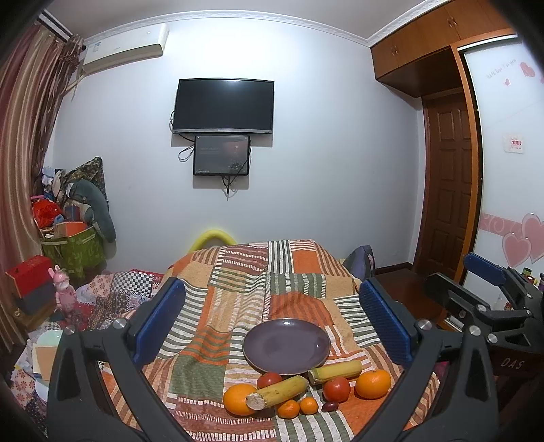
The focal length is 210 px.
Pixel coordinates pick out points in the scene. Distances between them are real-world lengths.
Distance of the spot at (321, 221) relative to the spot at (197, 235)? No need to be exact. 1.0 m
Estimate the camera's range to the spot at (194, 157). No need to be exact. 1.3 m
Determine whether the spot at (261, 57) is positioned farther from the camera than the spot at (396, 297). No
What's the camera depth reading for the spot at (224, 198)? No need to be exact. 1.5 m
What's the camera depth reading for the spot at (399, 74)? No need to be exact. 1.3 m
